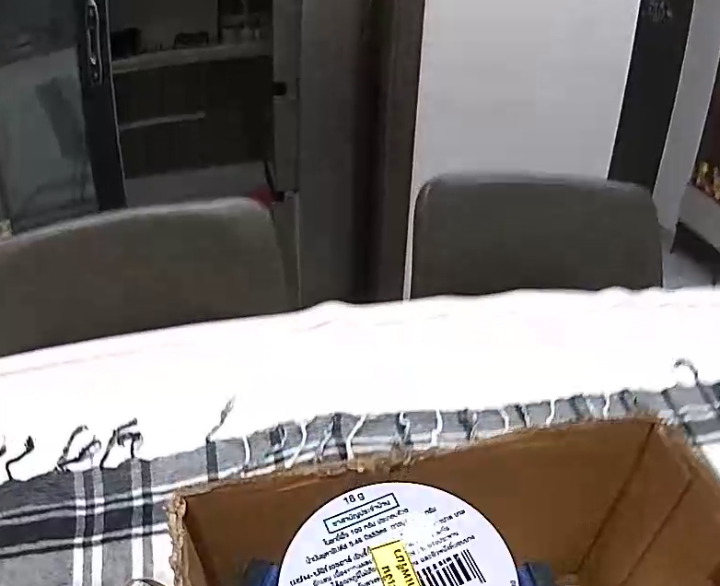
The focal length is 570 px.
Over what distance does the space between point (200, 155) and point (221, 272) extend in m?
2.843

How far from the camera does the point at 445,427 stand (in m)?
0.448

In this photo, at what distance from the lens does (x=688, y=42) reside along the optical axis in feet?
7.886

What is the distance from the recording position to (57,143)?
50.50 inches

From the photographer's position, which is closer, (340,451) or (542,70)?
(340,451)

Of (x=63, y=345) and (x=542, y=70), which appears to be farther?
(x=542, y=70)

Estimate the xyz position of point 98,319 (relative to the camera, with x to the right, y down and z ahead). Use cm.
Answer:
(-28.2, 1.6, 57.0)

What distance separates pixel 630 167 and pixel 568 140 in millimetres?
1875

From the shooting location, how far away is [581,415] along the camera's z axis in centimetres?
46.6

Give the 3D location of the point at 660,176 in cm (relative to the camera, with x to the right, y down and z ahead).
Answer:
(160.5, -72.1, 276.5)

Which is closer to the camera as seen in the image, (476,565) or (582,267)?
(476,565)

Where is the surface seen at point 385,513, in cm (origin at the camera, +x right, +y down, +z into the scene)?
(0.5, 4.4, 10.8)

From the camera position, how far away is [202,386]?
49.5cm

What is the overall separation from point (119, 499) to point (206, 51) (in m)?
3.014

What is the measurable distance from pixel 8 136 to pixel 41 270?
97.0 cm

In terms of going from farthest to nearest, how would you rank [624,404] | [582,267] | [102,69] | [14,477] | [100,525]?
[102,69], [582,267], [624,404], [14,477], [100,525]

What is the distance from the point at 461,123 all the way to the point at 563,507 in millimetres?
1259

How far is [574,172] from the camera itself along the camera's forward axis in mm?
1523

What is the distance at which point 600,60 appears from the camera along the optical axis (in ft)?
4.441

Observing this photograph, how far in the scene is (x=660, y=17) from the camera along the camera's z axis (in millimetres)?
2597

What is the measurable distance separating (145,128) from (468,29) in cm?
233.8

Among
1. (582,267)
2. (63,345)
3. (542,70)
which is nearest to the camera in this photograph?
(63,345)

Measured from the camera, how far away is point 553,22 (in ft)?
4.205
